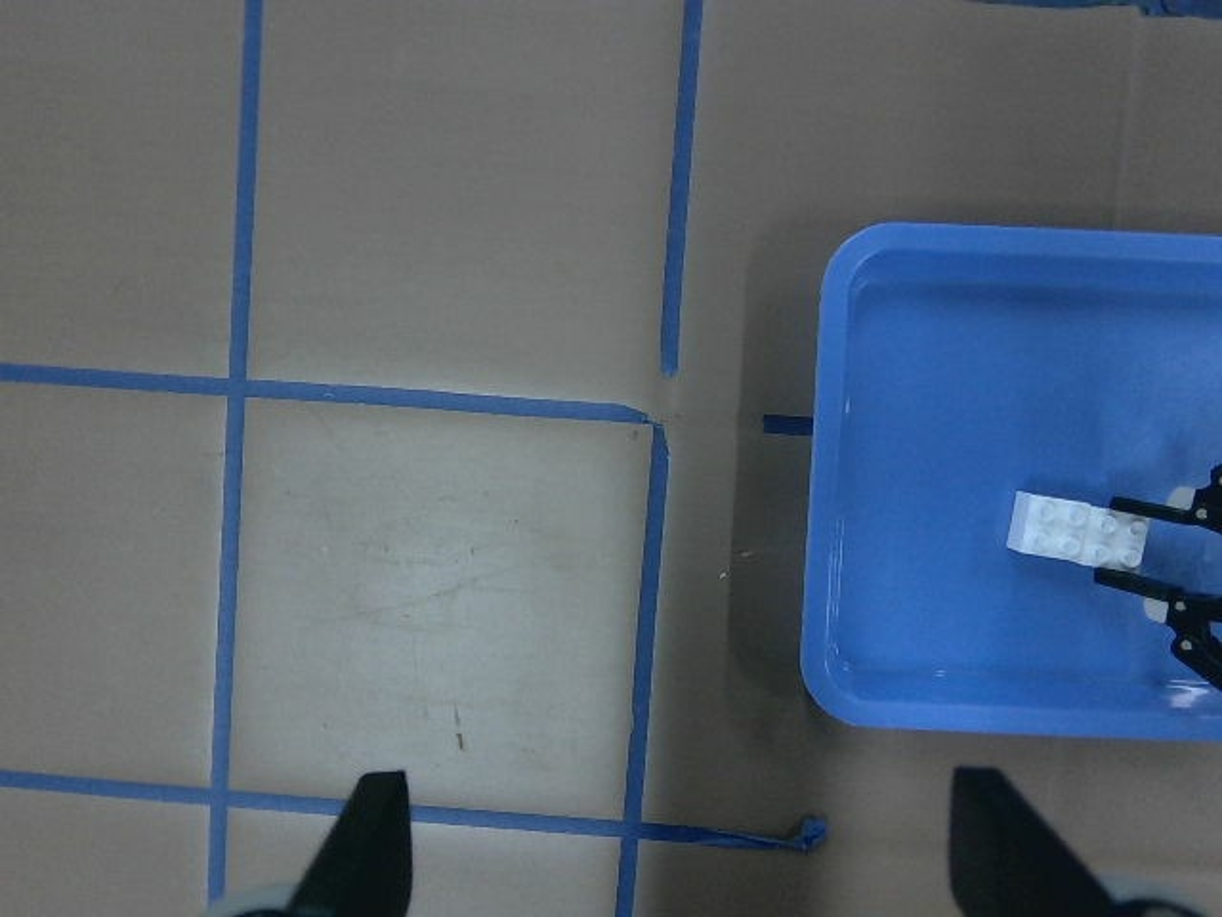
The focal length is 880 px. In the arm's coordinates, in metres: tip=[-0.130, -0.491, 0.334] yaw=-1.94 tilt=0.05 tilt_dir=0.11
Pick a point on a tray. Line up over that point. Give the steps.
Tray: at (917, 383)
Spot straight below the gripper: (651, 524)
Offset right in the picture ≈ 0.147 m
Offset up in the picture ≈ 0.077 m
Picture right, in the arm's axes = (cos(yaw), sin(yaw)) = (cos(-1.94), sin(-1.94)) = (-0.361, -0.933)
Picture up, in the arm's axes = (-sin(yaw), cos(yaw)) = (0.933, -0.361)
Move = offset right × picture right + offset up × picture up = 0.147 × (-0.361, -0.933) + 0.077 × (0.933, -0.361) = (0.019, -0.165) m
Goal = tip + move = (-0.130, -0.491) + (0.019, -0.165) = (-0.111, -0.656) m
Distance to move = √(0.019² + (-0.165)²) = 0.166 m
Lined up to begin with (within 0.02 m)? 0.166 ≥ 0.02, so no
